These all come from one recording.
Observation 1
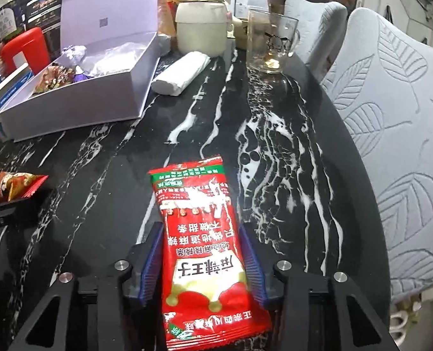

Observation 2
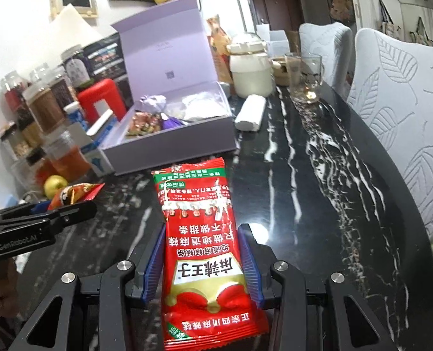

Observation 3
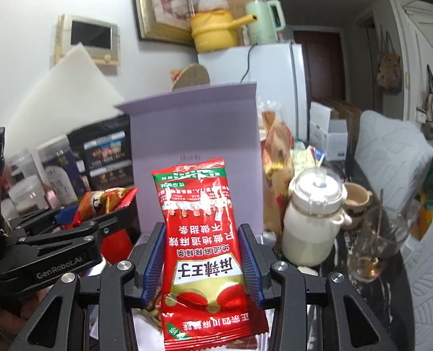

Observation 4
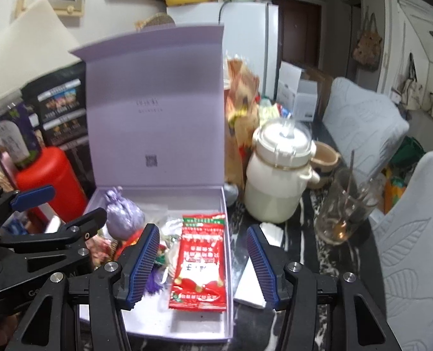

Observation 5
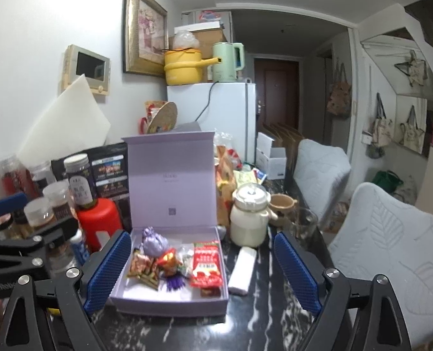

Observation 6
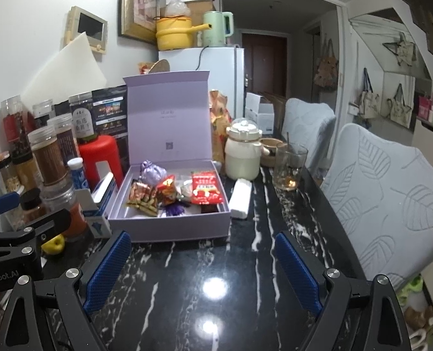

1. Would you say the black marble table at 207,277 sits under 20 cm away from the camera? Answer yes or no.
no
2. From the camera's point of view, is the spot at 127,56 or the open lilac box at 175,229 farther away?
the spot at 127,56
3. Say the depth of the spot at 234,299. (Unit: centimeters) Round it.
~24 cm
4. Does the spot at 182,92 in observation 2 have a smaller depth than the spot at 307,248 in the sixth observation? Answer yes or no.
no
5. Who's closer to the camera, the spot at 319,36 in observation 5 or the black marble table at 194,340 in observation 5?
the black marble table at 194,340 in observation 5
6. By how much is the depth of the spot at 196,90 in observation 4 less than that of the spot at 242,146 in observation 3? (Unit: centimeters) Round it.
4 cm
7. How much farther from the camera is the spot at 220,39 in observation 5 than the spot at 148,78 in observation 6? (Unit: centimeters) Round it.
60 cm
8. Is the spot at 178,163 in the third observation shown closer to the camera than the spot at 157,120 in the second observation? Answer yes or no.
yes
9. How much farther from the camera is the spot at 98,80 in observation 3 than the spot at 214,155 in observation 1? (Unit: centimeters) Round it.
26 cm
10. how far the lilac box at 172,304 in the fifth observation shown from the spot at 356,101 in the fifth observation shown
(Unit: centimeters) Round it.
~208 cm
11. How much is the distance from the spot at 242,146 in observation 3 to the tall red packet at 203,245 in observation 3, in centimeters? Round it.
~22 cm
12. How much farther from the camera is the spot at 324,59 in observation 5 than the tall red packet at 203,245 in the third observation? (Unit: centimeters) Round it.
229 cm
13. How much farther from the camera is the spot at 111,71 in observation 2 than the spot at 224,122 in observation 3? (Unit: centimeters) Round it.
11 cm
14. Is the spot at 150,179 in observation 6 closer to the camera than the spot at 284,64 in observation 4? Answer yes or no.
yes
